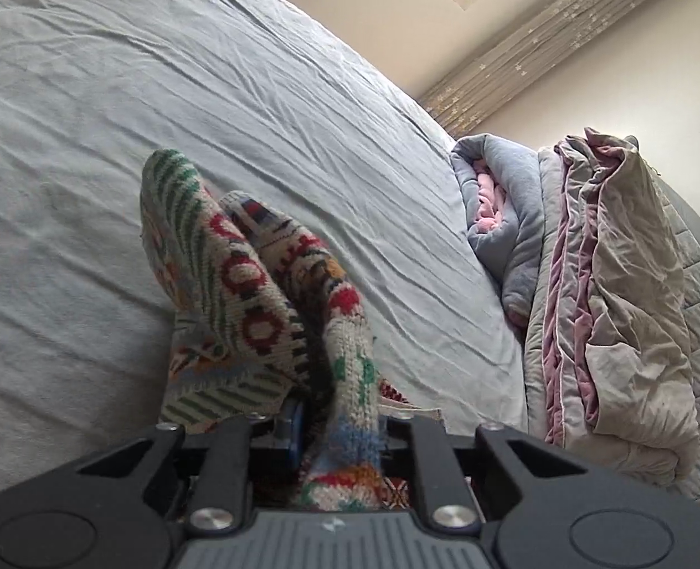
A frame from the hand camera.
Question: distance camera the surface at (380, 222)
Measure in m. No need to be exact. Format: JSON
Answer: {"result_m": 0.63}

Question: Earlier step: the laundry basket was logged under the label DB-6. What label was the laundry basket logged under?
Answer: The laundry basket was logged under DB-6.

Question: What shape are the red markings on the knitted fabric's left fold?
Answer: Some of them are rounded rings with a pale centre.

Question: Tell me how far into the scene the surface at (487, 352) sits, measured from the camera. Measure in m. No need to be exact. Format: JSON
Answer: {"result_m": 0.66}

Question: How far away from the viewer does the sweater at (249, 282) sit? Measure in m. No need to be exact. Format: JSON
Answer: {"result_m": 0.14}

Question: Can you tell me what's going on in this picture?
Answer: A black gripper is at a colourful patterned knit lying on a bed with a pale blue-grey sheet, with folded bedding off to the right.

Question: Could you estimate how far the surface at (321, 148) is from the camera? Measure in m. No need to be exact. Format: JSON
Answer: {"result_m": 0.62}

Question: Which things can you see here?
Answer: Patterned knitwear, bed sheet, folded bedding, gripper, wall

